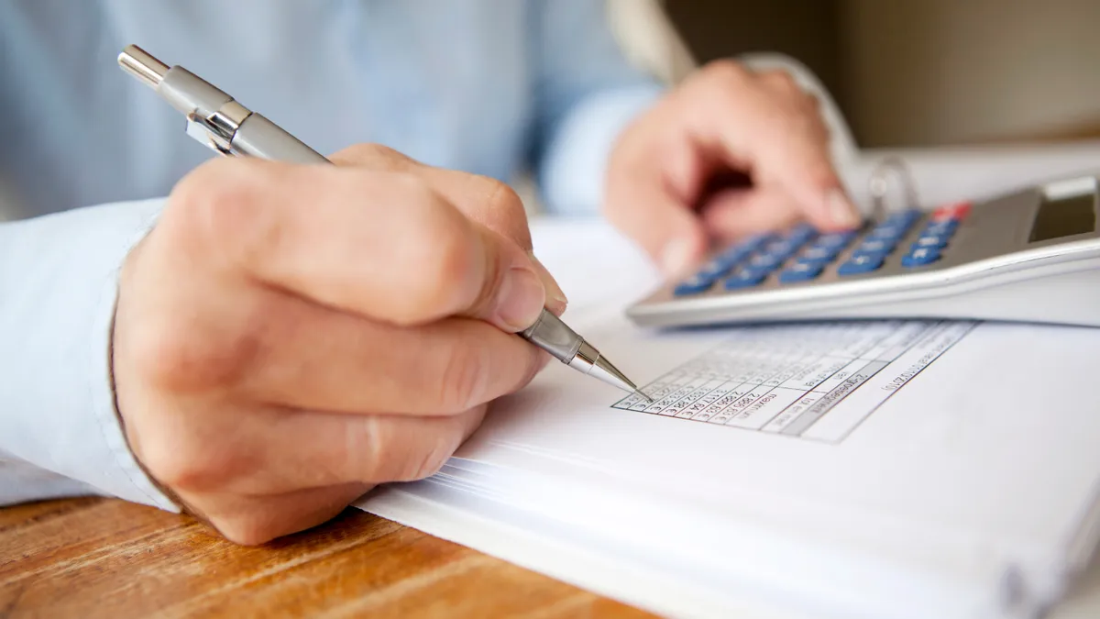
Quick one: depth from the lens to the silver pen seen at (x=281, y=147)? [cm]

about 20.7 cm

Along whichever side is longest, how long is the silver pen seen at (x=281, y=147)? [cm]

about 13.3 cm

